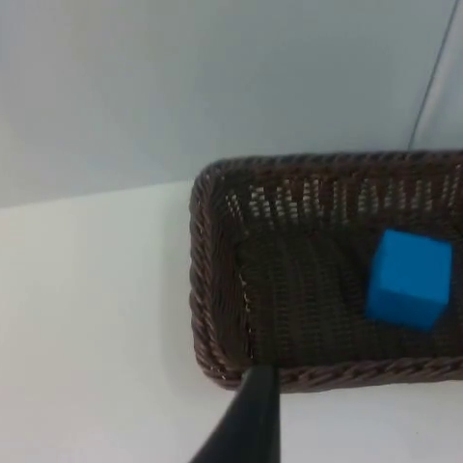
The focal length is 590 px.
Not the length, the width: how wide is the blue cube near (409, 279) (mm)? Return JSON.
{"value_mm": 56}
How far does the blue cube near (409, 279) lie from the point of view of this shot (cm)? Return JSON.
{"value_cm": 41.1}
